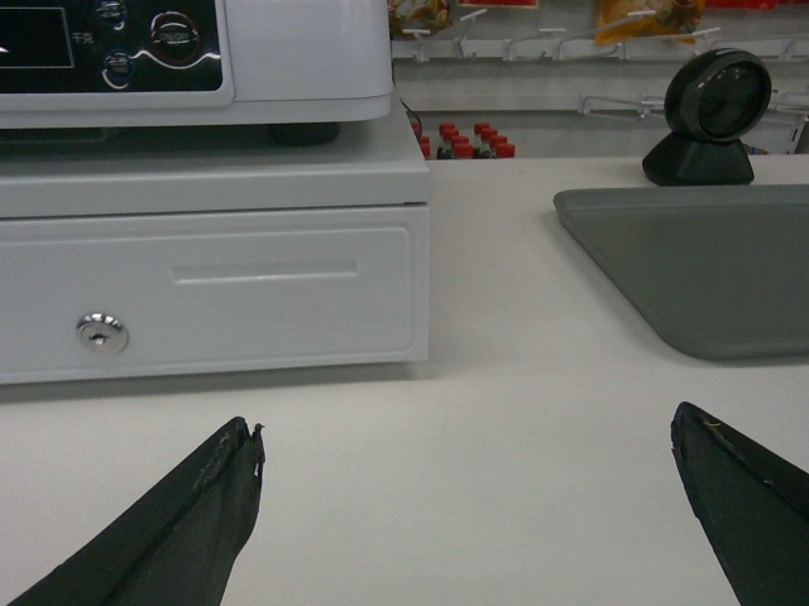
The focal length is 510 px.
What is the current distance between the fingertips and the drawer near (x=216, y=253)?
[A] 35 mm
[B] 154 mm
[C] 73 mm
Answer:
[B]
